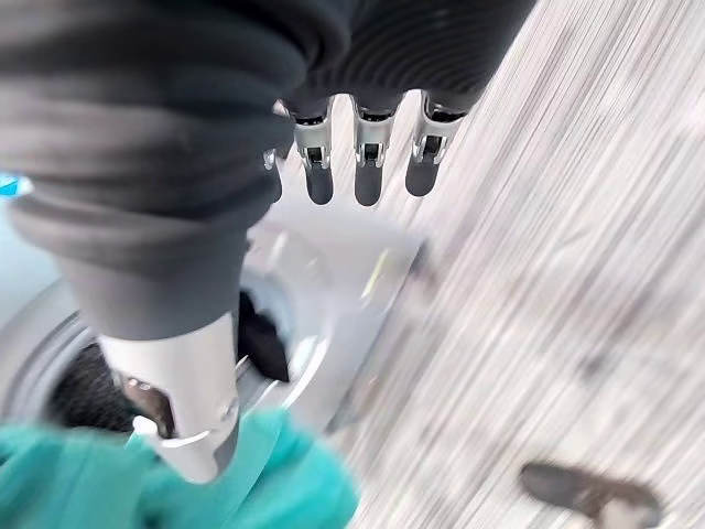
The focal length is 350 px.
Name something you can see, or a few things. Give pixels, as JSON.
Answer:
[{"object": "dark garment", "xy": [258, 342]}]

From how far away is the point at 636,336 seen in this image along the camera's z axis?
493mm

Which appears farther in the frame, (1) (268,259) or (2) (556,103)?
(2) (556,103)

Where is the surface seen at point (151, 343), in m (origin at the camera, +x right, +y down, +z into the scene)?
(-0.040, 0.014, 0.076)

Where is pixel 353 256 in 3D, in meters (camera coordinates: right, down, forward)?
(0.027, -0.037, 0.551)

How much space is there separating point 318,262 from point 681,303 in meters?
0.490

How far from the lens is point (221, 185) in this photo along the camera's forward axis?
6.7cm

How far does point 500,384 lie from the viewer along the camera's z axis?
0.596 m

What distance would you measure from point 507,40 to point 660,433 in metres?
0.612

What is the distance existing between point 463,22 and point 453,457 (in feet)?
2.313

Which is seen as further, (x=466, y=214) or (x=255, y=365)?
(x=466, y=214)

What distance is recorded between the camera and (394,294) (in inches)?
27.33

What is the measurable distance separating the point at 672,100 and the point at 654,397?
0.411 m

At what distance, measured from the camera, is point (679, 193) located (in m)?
0.475

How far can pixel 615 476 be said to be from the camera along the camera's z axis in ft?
1.617

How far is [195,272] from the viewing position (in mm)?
73

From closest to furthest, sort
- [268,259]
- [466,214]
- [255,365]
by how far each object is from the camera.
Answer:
[268,259] → [255,365] → [466,214]

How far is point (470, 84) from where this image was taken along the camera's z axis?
88 millimetres
